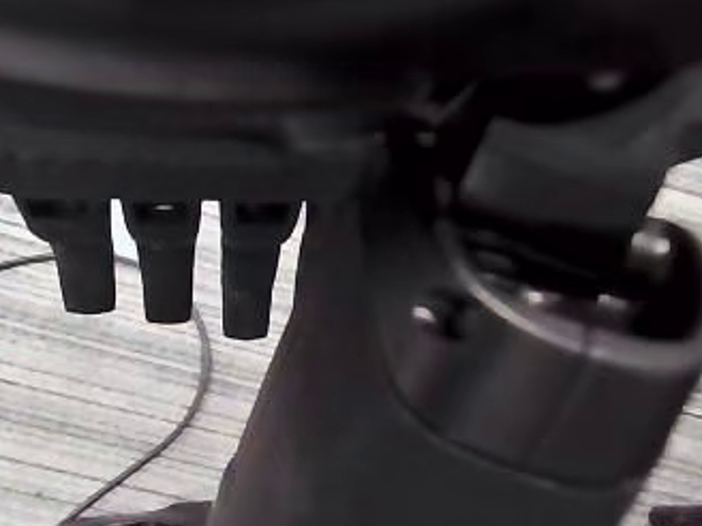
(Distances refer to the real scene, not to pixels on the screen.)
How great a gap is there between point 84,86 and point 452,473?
4.5 centimetres

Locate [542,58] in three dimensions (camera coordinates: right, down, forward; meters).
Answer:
(0.012, -0.013, 0.047)

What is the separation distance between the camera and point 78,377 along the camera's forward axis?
0.582 meters

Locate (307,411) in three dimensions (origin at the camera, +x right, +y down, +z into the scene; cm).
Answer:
(-0.5, 1.7, 7.1)

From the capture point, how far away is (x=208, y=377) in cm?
61.8

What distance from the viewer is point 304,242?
0.082 m

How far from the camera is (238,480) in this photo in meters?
0.090

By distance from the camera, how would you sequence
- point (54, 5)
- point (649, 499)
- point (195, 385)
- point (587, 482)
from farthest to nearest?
point (649, 499)
point (195, 385)
point (587, 482)
point (54, 5)

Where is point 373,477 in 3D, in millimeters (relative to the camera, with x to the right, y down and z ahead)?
(2, 21, 63)

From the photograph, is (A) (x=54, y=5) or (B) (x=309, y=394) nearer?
(A) (x=54, y=5)

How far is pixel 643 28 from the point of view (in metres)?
0.046

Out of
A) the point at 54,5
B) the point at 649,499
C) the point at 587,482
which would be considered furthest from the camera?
the point at 649,499

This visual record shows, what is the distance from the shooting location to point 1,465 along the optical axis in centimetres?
53.8

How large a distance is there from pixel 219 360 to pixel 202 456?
96mm

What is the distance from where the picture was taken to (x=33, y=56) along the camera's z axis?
4.1cm

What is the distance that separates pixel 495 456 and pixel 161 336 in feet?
1.955

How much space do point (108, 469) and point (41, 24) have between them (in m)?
0.602

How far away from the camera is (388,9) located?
0.043 metres

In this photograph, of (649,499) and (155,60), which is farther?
(649,499)

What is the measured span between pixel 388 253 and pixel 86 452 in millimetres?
589

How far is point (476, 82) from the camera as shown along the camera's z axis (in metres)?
0.050

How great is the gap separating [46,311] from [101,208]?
1.782ft
